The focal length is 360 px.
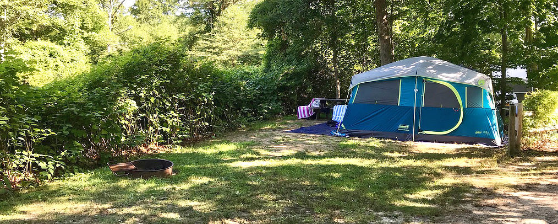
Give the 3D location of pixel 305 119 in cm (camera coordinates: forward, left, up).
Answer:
(1070, -80, -22)

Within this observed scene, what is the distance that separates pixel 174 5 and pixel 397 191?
23.3 m

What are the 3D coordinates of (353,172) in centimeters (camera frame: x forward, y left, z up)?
(422, -88, -71)

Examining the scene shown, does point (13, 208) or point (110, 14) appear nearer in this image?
point (13, 208)

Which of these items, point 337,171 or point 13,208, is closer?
point 13,208

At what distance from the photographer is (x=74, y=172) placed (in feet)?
13.4

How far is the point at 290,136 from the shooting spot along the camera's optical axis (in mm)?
7371

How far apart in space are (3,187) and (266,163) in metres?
2.80

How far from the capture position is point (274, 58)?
45.0 feet

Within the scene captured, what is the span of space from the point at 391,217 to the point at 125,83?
169 inches

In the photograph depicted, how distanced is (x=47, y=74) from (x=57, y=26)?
5.12 m

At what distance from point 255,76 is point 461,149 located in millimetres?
7846

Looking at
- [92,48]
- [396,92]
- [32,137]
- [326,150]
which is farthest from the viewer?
[92,48]

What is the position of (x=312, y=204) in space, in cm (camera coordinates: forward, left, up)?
(309, -29, -79)

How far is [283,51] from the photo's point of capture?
13531 millimetres

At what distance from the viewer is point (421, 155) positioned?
5285 mm

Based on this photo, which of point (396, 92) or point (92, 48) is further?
point (92, 48)

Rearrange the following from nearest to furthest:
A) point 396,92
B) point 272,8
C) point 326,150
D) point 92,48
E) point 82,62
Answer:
1. point 326,150
2. point 396,92
3. point 272,8
4. point 82,62
5. point 92,48

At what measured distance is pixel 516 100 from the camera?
328 inches

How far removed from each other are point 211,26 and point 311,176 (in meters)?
19.5

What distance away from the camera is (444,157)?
5.11 m

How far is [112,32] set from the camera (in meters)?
19.3

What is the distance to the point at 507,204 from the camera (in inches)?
119
